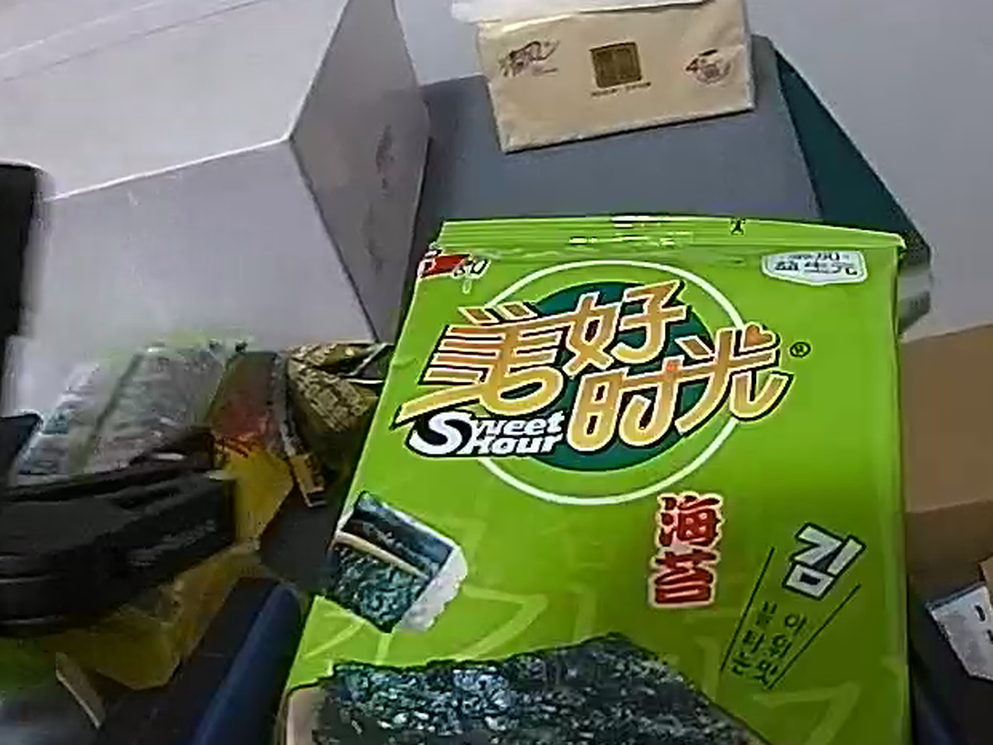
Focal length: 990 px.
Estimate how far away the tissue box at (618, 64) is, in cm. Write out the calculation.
Actual size ≈ 13.3 cm
Endpoints: (489, 94), (746, 35)
Size in the image = sqrt((746 - 489)^2 + (94 - 35)^2) = 264 px
Distance from the camera = focal length * actual size / size in the image = 990 * 13.3 / 264 = 49.9 cm
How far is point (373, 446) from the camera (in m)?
0.126
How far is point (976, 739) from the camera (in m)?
0.082
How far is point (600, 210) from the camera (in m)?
0.462
